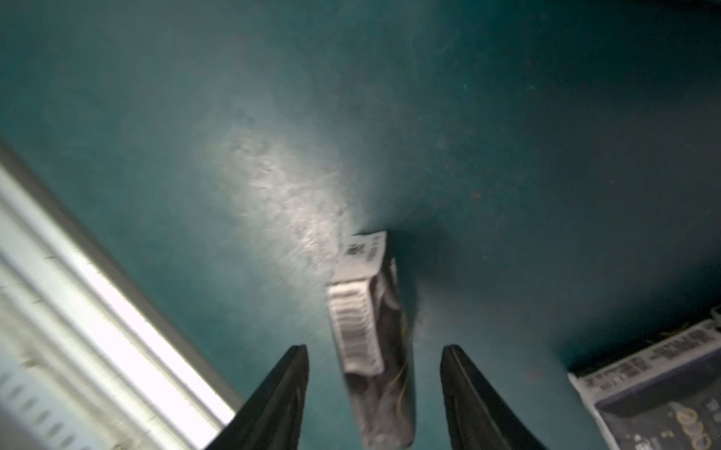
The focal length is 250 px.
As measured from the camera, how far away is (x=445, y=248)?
0.420 feet

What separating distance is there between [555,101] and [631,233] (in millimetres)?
68

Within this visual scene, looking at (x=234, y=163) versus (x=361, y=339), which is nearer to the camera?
(x=361, y=339)

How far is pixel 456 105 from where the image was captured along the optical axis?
0.381 feet

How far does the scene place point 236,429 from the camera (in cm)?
6.6

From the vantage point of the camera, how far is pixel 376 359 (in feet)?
0.269

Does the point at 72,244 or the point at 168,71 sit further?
the point at 72,244

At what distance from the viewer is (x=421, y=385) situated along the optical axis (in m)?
0.142

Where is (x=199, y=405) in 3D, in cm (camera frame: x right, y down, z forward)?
(-10.3, 10.8, 16.0)

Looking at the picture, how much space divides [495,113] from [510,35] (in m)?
0.030

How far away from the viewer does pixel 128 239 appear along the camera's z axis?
0.480 feet

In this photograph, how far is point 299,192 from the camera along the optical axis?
13.0 centimetres

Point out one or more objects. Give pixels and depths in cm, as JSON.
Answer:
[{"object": "loose black tissue pack", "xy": [369, 311], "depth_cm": 8.0}]

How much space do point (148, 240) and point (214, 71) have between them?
0.096m

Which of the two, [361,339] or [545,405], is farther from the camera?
[545,405]

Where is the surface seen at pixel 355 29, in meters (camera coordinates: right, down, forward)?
(-0.003, -0.082, 0.115)

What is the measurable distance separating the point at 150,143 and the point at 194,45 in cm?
5.3

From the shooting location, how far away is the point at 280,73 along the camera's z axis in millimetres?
122
